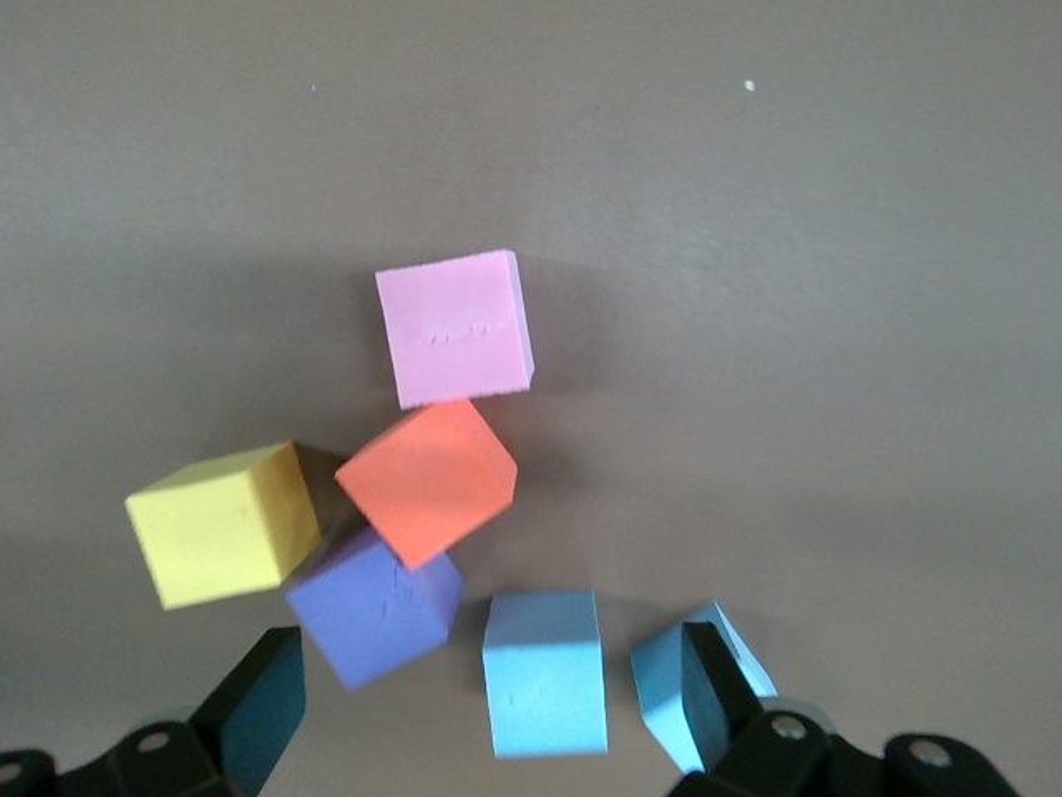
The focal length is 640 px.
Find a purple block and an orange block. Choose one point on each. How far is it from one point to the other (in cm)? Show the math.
Purple block: pixel (374, 613), depth ~ 31.8 cm
Orange block: pixel (437, 474), depth ~ 30.1 cm
Offset across the image ~ 7.9 cm
Depth offset = 31.8 - 30.1 = 1.7 cm
Distance = sqrt(offset across the image**2 + depth offset**2) = sqrt(7.9**2 + 1.7**2) = 8.1 cm
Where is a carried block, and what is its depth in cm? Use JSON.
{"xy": [226, 523], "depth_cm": 30.9}
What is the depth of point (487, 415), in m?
0.353
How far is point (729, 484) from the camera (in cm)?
35.4
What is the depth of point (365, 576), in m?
0.314
